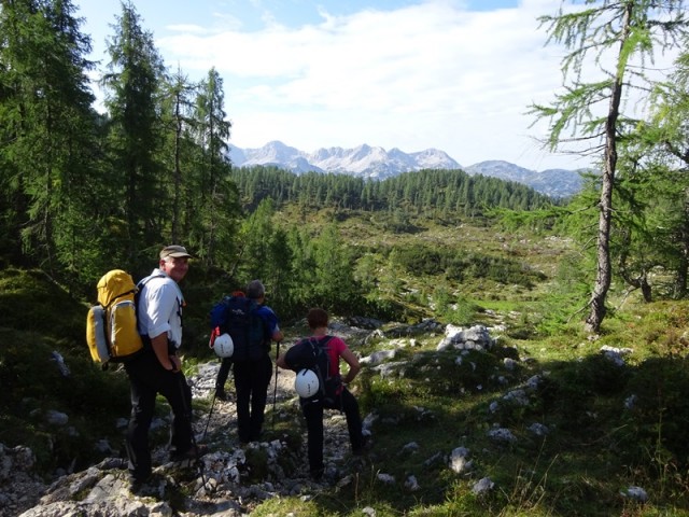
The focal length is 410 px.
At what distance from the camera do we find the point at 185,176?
28.4 metres

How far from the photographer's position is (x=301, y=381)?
5461 mm

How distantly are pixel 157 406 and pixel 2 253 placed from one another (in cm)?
1368

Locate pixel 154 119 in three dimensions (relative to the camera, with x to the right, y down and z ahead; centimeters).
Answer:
(-1091, -800, 2350)

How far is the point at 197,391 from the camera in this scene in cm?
1160

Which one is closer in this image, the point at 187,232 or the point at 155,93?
the point at 155,93

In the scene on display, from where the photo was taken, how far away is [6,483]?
532cm

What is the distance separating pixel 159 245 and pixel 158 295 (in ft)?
68.7

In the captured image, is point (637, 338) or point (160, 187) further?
point (160, 187)

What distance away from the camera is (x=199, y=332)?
17.4 meters

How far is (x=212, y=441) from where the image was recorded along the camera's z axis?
24.4ft

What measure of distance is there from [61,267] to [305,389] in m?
18.0

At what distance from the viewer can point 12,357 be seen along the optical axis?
764cm

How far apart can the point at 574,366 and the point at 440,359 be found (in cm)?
273

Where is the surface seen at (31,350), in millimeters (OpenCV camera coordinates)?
(-6117, 1800, 8008)

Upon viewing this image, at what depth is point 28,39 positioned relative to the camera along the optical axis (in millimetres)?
15344

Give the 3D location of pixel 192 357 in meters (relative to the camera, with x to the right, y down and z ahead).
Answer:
(-5.76, 3.73, 15.48)

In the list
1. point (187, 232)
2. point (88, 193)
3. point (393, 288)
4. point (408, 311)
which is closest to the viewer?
point (88, 193)

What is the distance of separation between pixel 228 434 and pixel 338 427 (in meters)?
2.12

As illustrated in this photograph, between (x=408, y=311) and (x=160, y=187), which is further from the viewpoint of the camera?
(x=408, y=311)

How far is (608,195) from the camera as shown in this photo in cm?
1080

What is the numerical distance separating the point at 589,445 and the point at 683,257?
17.8 meters

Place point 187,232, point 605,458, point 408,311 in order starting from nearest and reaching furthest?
point 605,458 → point 187,232 → point 408,311
